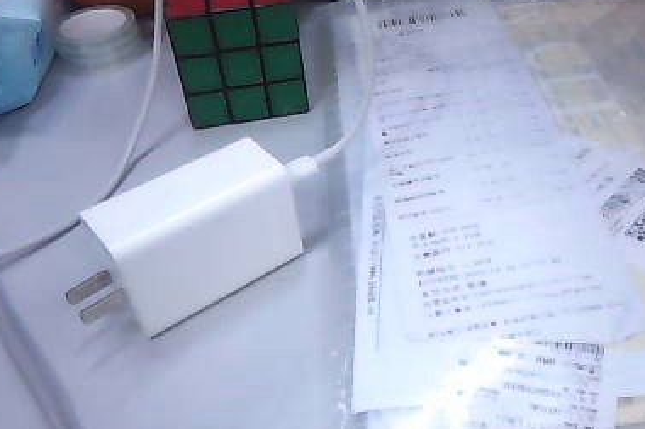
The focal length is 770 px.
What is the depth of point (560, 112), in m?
0.34
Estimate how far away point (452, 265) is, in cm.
27.7
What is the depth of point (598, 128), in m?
0.33
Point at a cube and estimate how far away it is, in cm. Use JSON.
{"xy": [229, 11], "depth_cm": 34.3}
